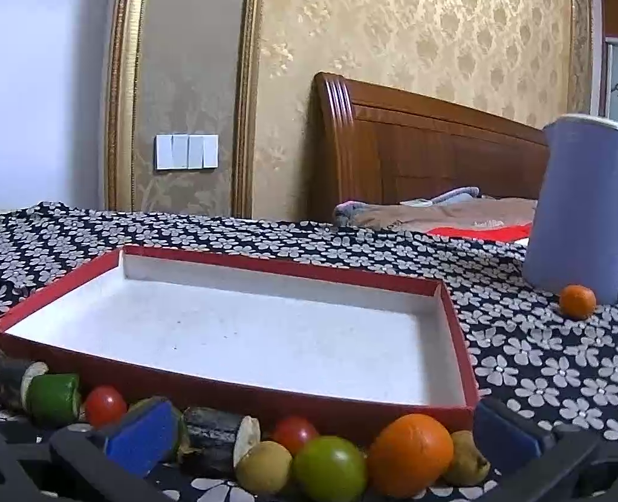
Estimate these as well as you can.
From the viewpoint of this photo, pixel (616, 86) is 2.810 m away.
Of pixel (508, 240) and pixel (200, 134), nearest the camera position is pixel (200, 134).
The scene depth at pixel (207, 39) is 1.090 m.
Between pixel (35, 109) and pixel (379, 331), the one closer to the camera is pixel (379, 331).
Relative to the camera, pixel (291, 349) sits at a depth of 0.329 m.
The distance from pixel (616, 86) to pixel (508, 240) is 2.674 m.
